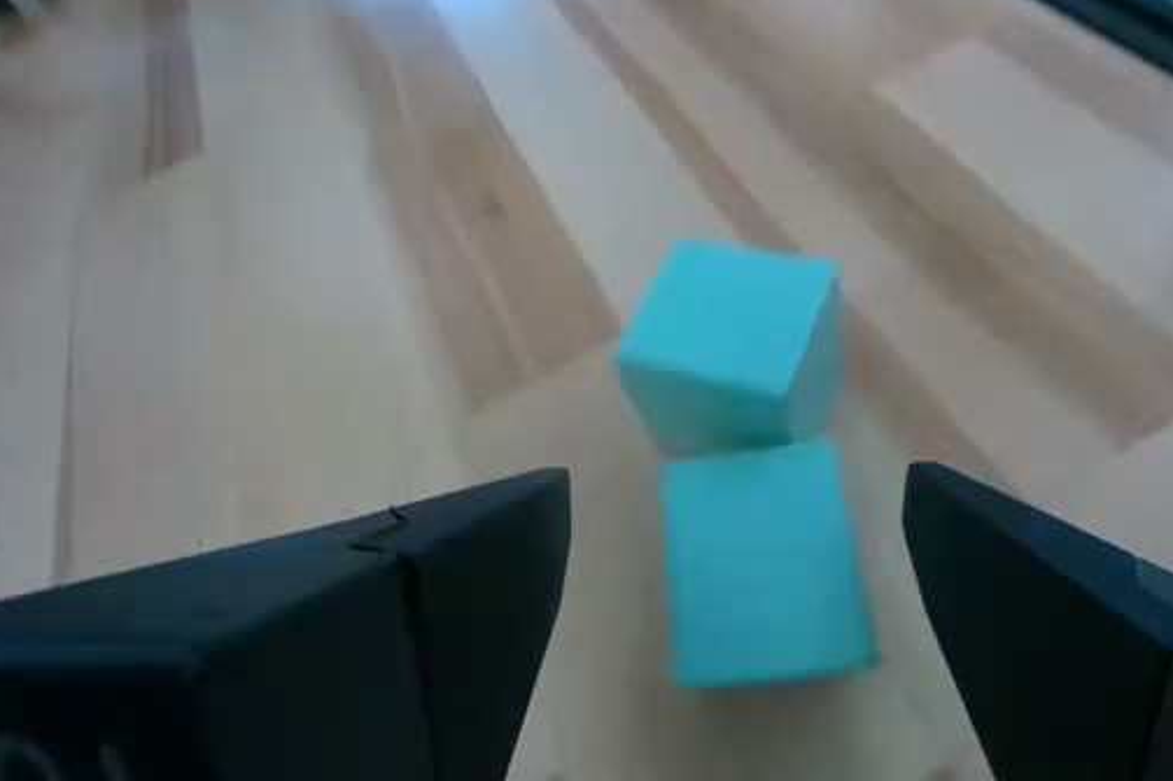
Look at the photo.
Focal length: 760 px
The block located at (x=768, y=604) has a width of 0.027 meters.
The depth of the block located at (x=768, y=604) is 0.105 meters.
